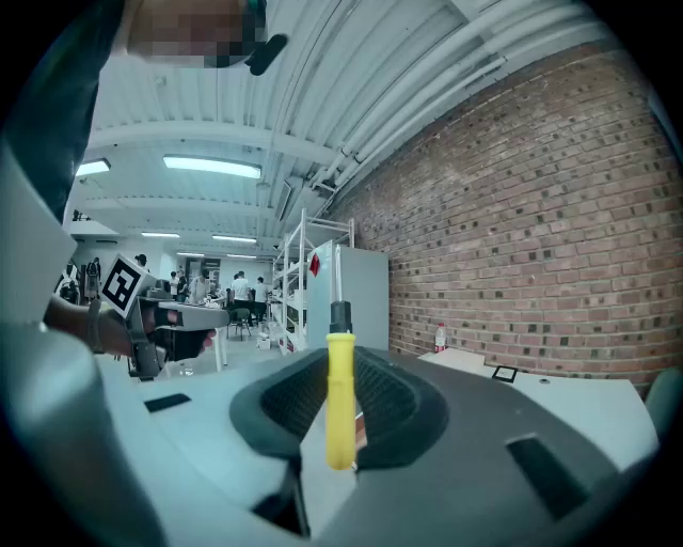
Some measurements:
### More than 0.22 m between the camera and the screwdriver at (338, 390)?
No.

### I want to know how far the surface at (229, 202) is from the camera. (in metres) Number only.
2.73

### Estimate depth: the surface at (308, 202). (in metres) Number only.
2.44

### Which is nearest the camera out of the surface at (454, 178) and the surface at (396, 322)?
surface at (454, 178)

